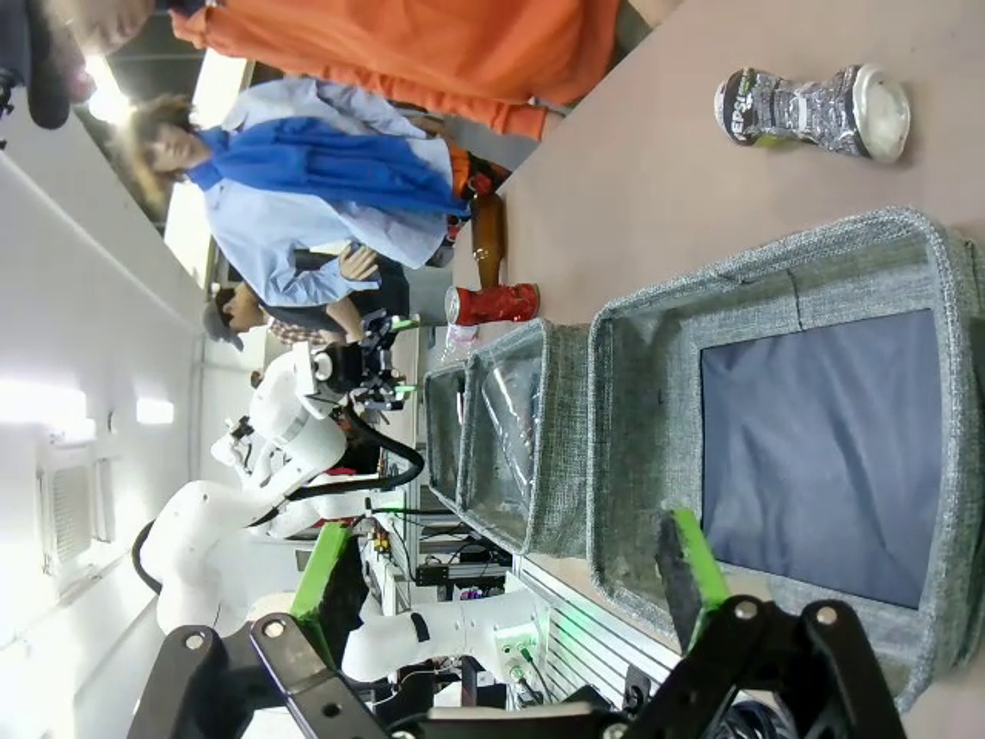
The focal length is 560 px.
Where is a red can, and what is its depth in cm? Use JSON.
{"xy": [508, 300], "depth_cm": 75.5}
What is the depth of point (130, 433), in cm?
329.8
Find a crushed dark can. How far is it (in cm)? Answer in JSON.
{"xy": [853, 114], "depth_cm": 22.3}
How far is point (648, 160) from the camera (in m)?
0.504
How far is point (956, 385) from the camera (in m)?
0.155
